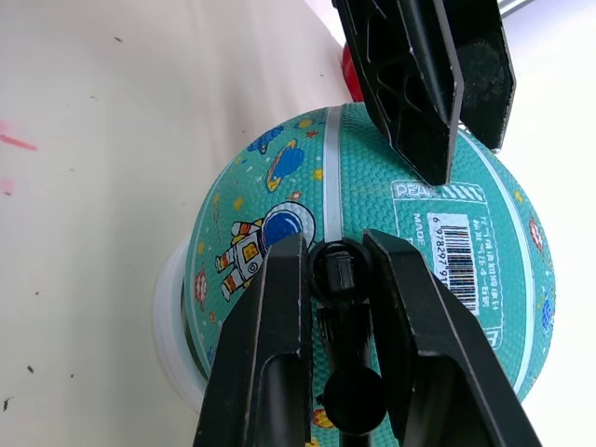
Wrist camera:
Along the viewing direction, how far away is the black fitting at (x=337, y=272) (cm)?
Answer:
I'd estimate 8.8 cm.
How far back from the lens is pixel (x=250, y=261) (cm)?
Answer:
Estimated at 11.4 cm.
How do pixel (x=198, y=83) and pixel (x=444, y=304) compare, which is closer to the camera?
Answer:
That would be pixel (x=444, y=304).
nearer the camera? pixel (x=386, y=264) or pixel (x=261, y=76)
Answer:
pixel (x=386, y=264)
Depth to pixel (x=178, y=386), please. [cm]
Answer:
It's 17.5 cm away.
